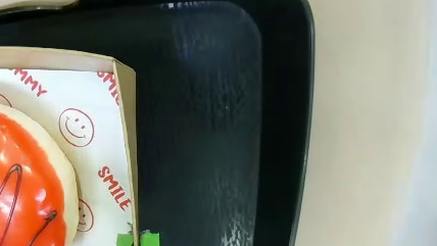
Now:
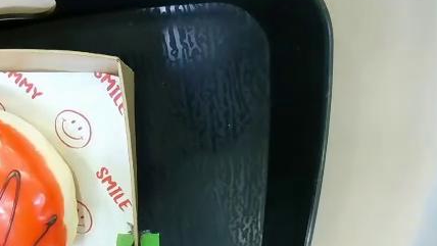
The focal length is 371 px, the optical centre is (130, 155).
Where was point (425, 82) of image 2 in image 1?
[402, 74]
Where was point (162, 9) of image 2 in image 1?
[171, 5]
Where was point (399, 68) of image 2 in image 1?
[378, 62]
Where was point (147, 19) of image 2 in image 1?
[156, 15]
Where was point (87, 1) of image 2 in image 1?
out of view
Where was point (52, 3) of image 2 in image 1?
out of view
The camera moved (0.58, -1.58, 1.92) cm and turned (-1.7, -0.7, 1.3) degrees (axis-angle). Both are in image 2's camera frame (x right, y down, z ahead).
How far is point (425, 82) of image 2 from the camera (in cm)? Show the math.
In image 1: (402, 74)
Lens distortion: too large to triangulate
Depth ≈ 12.9 cm
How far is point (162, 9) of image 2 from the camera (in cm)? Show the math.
In image 1: (171, 5)
Lens distortion: too large to triangulate
Depth ≈ 13.9 cm
